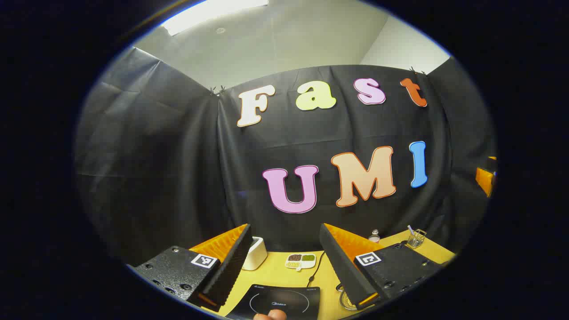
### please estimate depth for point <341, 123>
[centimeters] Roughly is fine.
71 centimeters

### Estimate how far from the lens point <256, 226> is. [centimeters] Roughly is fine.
77 centimeters

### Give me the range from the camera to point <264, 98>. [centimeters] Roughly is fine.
82 centimeters

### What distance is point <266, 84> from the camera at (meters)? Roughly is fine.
0.84 meters

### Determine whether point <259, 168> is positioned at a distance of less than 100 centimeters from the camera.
yes

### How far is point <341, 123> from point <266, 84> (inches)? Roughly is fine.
23 inches

